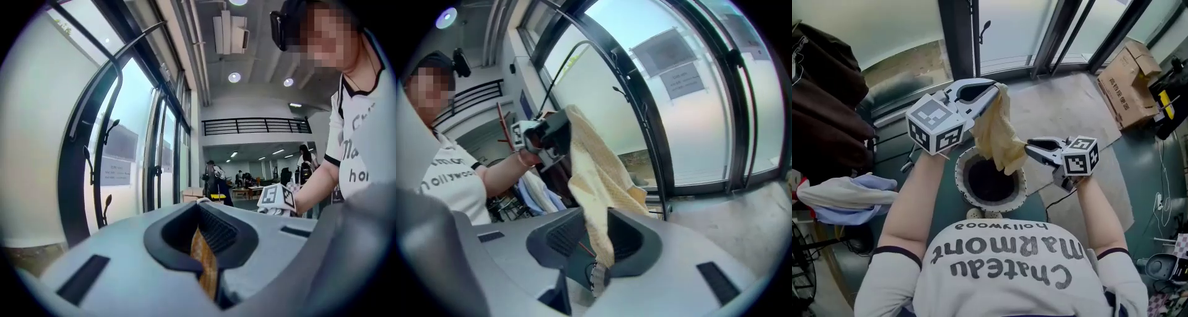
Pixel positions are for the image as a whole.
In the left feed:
Say the depth of pixel <272, 98>.
Answer:
3.91 m
How far does pixel <149, 166> lie from the point of view of this shot?
Answer:
1.00 m
depth check: pixel <249, 74> vs pixel <128, 137>, which is farther
Answer:
pixel <249, 74>
what is the distance from camera to pixel <197, 141> minus the distance to pixel <124, 161>
Answer:
2.20 m
